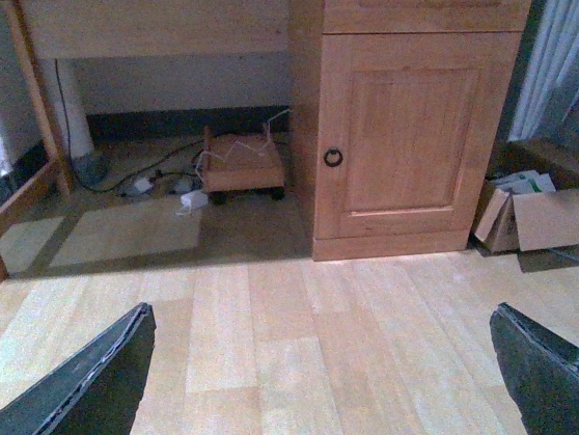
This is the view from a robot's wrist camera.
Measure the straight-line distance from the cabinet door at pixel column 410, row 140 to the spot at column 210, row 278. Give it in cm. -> Close to 56.8 cm.
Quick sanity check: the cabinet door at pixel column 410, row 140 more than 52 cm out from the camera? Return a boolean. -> True
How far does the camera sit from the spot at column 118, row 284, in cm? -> 97.6 cm.
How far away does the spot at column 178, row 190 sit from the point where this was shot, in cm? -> 142.1 cm from the camera.
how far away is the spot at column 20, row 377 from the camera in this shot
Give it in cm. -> Estimated at 73.4 cm.
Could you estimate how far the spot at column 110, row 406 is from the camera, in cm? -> Roughly 7.8 cm.
